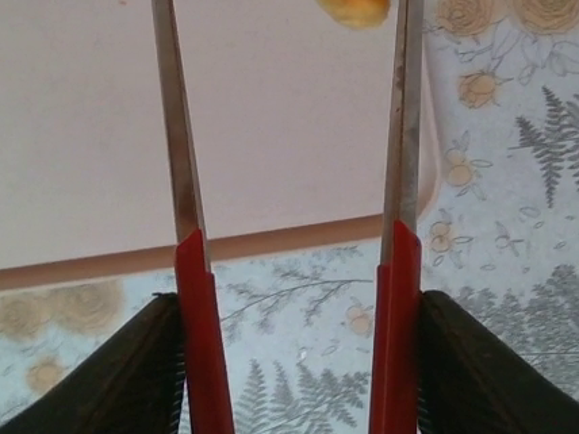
Q1. which way must the beige rectangular tray at (4,16) travel sideways to end up centred in the photo?
A) left
B) right
A1. B) right

Q2. Is the gripper's fingertip position past the beige rectangular tray at (4,16) after moving 3.7 in forward?
A) No
B) Yes
A2. A) No

